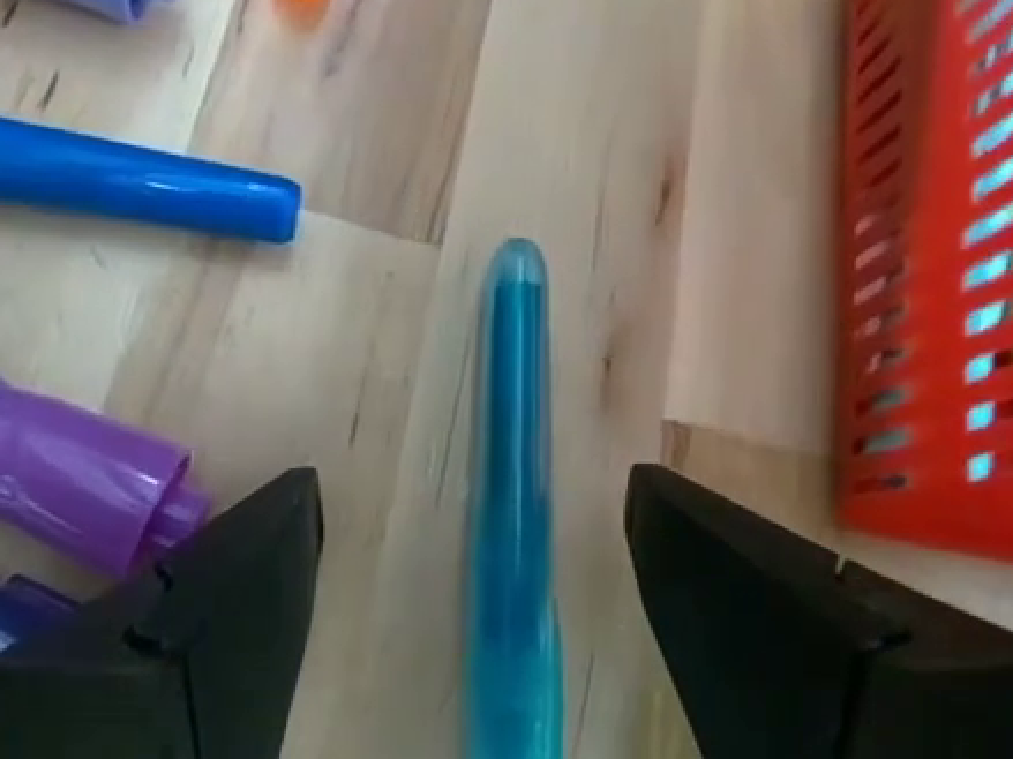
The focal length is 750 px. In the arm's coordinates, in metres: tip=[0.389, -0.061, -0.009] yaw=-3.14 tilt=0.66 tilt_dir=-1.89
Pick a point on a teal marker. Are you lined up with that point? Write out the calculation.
Teal marker: at (518, 506)
Going straight down, the gripper lands at: (485, 491)
Offset right in the image ≈ 0.001 m
Offset up in the image ≈ -0.003 m
Image right, in the arm's axes = (cos(yaw), sin(yaw)) = (cos(-3.14), sin(-3.14)) = (-1.000, -0.002)
Image up, in the arm's axes = (-sin(yaw), cos(yaw)) = (0.002, -1.000)
Move = offset right * image right + offset up * image up = 0.001 * (-1.000, -0.002) + (-0.003) * (0.002, -1.000) = (-0.001, 0.003) m
New position = tip + move = (0.389, -0.061) + (-0.001, 0.003) = (0.388, -0.058) m
Distance to move = sqrt((-0.001)^2 + 0.003^2) = 0.003 m
Lined up (within 0.02 m)? 0.003 < 0.02, so yes
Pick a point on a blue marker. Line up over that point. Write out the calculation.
Blue marker: at (8, 155)
Going straight down, the gripper lands at: (485, 491)
Offset right in the image ≈ -0.067 m
Offset up in the image ≈ 0.039 m
Image right, in the arm's axes = (cos(yaw), sin(yaw)) = (cos(-3.14), sin(-3.14)) = (-1.000, -0.002)
Image up, in the arm's axes = (-sin(yaw), cos(yaw)) = (0.002, -1.000)
Move = offset right * image right + offset up * image up = -0.067 * (-1.000, -0.002) + 0.039 * (0.002, -1.000) = (0.067, -0.039) m
New position = tip + move = (0.389, -0.061) + (0.067, -0.039) = (0.456, -0.100) m
Distance to move = sqrt(0.067^2 + (-0.039)^2) = 0.078 m
Lined up to begin with (within 0.02 m)? 0.078 >= 0.02, so no
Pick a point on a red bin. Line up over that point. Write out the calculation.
Red bin: at (986, 254)
Going straight down, the gripper lands at: (485, 491)
Offset right in the image ≈ 0.058 m
Offset up in the image ≈ 0.029 m
Image right, in the arm's axes = (cos(yaw), sin(yaw)) = (cos(-3.14), sin(-3.14)) = (-1.000, -0.002)
Image up, in the arm's axes = (-sin(yaw), cos(yaw)) = (0.002, -1.000)
Move = offset right * image right + offset up * image up = 0.058 * (-1.000, -0.002) + 0.029 * (0.002, -1.000) = (-0.058, -0.029) m
New position = tip + move = (0.389, -0.061) + (-0.058, -0.029) = (0.331, -0.090) m
Distance to move = sqrt((-0.058)^2 + (-0.029)^2) = 0.065 m
Lined up to begin with (within 0.02 m)? 0.065 >= 0.02, so no
